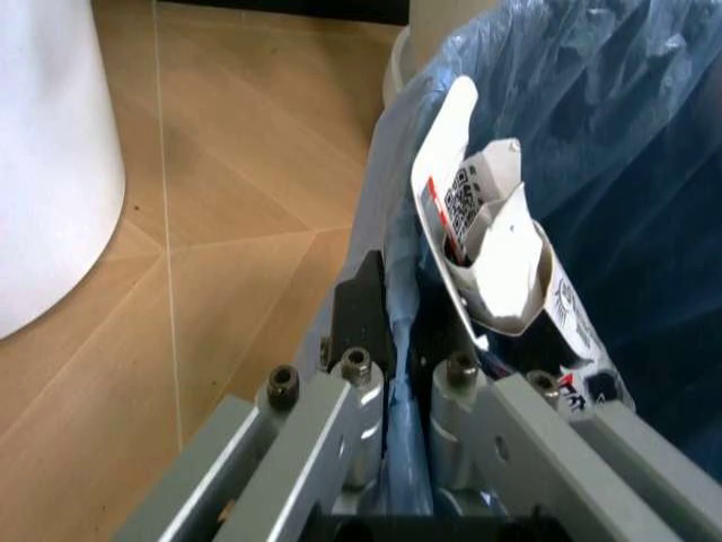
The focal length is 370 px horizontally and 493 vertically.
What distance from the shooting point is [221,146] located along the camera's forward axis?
1.853ft

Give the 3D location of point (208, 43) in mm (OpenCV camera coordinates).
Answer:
(-278, -315, 659)

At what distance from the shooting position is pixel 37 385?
1.200 ft

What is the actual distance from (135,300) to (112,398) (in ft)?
0.293

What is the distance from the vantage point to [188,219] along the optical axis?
49.5 centimetres

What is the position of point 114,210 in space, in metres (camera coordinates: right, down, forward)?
(-0.305, -0.058, 0.445)

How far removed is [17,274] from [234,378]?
0.723ft

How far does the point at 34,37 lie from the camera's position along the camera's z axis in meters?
0.275

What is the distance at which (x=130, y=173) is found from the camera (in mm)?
500

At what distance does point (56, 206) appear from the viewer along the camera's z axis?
348mm

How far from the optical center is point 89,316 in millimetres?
407

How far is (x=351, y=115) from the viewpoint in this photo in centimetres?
68.1

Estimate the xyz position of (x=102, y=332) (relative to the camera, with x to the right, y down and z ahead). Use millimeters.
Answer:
(-291, 50, 404)

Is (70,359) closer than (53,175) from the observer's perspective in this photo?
No

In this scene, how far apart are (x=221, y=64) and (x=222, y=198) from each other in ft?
0.779

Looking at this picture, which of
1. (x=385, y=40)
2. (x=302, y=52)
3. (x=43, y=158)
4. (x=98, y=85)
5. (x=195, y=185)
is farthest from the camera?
(x=385, y=40)

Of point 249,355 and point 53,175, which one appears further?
point 249,355

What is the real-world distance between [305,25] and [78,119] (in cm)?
53.4

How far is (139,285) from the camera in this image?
43.9 centimetres

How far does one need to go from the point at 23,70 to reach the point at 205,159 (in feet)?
0.898

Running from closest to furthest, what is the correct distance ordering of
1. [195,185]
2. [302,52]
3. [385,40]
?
[195,185], [302,52], [385,40]

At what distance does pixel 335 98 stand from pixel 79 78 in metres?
0.431

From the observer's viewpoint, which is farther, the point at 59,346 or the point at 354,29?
the point at 354,29
